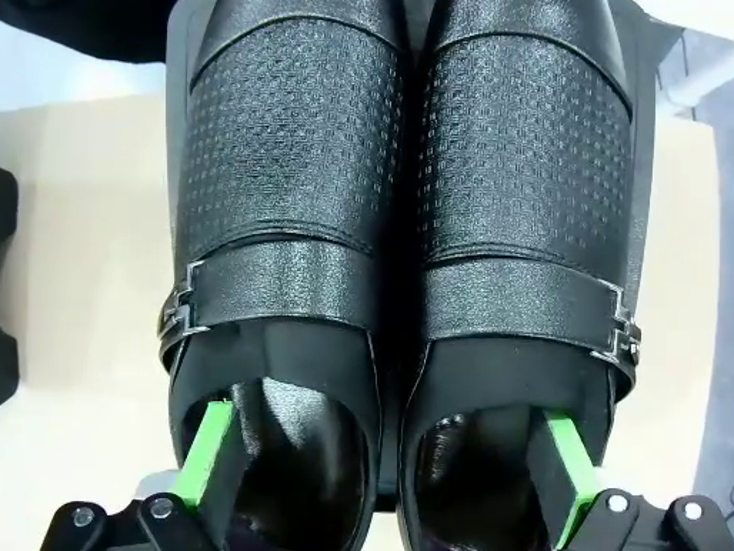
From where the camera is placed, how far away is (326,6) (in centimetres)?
14.3

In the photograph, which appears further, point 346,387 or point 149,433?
point 149,433

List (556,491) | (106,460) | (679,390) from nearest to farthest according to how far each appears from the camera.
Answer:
(556,491)
(679,390)
(106,460)

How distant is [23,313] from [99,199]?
0.108 m

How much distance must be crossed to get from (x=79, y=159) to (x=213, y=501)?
0.999 ft

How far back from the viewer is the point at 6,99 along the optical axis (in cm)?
105.6

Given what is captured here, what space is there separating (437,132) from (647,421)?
0.261 metres

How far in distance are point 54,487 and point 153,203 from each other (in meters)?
0.233

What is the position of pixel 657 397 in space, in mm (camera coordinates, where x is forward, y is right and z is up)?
(295, 190, -80)

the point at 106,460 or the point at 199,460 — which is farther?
the point at 106,460

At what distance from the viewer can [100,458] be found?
12.63 inches

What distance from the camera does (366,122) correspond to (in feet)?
0.468

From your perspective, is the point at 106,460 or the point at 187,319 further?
the point at 106,460

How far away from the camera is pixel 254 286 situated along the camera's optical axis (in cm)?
12.8

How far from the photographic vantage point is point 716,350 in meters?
1.122

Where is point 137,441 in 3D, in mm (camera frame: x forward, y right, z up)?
(318, -157, -114)

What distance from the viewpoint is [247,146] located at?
139 millimetres

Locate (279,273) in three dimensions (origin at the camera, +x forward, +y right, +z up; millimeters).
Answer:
(129, -22, 1)

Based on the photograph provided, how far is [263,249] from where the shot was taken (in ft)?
0.428

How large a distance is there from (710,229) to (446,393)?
0.908 feet

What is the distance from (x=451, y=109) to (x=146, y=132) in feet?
0.829

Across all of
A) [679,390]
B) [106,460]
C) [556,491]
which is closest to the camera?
[556,491]

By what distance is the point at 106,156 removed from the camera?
0.322 meters
